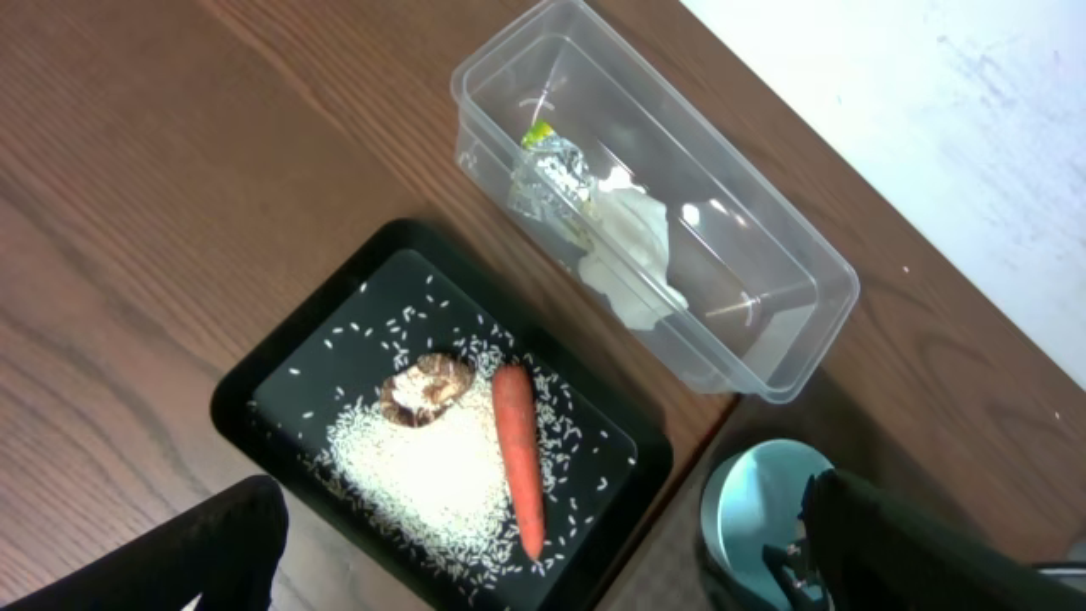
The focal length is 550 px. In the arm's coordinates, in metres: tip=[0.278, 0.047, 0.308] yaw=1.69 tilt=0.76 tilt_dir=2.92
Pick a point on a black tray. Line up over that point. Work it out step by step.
Black tray: at (265, 396)
Going straight down, the gripper lands at: (410, 459)
Offset right in the image ≈ -0.099 m
Offset up in the image ≈ 0.041 m
Image right, in the arm's axes = (cos(yaw), sin(yaw)) = (cos(1.69), sin(1.69)) = (-0.119, 0.993)
Image up, in the arm's axes = (-sin(yaw), cos(yaw)) = (-0.993, -0.119)
Move = offset right · image right + offset up · image up = -0.099 · (-0.119, 0.993) + 0.041 · (-0.993, -0.119) = (-0.029, -0.103) m
Target = tip + move = (0.278, 0.047) + (-0.029, -0.103) = (0.249, -0.056) m
Length of the move = √((-0.029)² + (-0.103)²) = 0.107 m
Already lined up (within 0.02 m)? 0.107 ≥ 0.02, so no
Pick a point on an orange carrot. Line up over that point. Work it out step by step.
Orange carrot: at (515, 406)
Going straight down, the gripper lands at: (410, 459)
Offset right in the image ≈ 0.067 m
Offset up in the image ≈ 0.037 m
Image right, in the arm's axes = (cos(yaw), sin(yaw)) = (cos(1.69), sin(1.69)) = (-0.119, 0.993)
Image up, in the arm's axes = (-sin(yaw), cos(yaw)) = (-0.993, -0.119)
Move = offset right · image right + offset up · image up = 0.067 · (-0.119, 0.993) + 0.037 · (-0.993, -0.119) = (-0.045, 0.062) m
Target = tip + move = (0.278, 0.047) + (-0.045, 0.062) = (0.233, 0.109) m
Length of the move = √((-0.045)² + 0.062²) = 0.077 m
Already lined up (within 0.02 m)? 0.077 ≥ 0.02, so no
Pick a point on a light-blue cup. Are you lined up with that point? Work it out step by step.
Light-blue cup: at (752, 499)
Going straight down, the gripper lands at: (410, 459)
Offset right in the image ≈ 0.270 m
Offset up in the image ≈ -0.030 m
Image right, in the arm's axes = (cos(yaw), sin(yaw)) = (cos(1.69), sin(1.69)) = (-0.119, 0.993)
Image up, in the arm's axes = (-sin(yaw), cos(yaw)) = (-0.993, -0.119)
Move = offset right · image right + offset up · image up = 0.270 · (-0.119, 0.993) + (-0.030) · (-0.993, -0.119) = (-0.002, 0.272) m
Target = tip + move = (0.278, 0.047) + (-0.002, 0.272) = (0.276, 0.319) m
Length of the move = √((-0.002)² + 0.272²) = 0.272 m
Lined up (within 0.02 m)? 0.272 ≥ 0.02, so no
